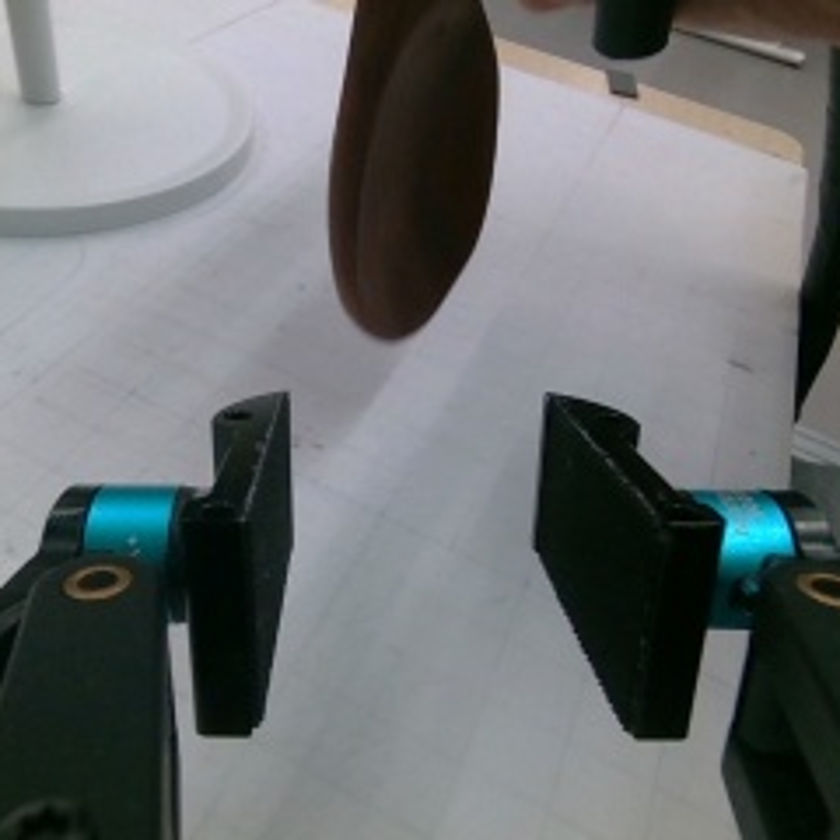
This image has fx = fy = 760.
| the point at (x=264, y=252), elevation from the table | 0.0 cm. |
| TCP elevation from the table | 10.6 cm. |
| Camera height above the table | 19.1 cm. |
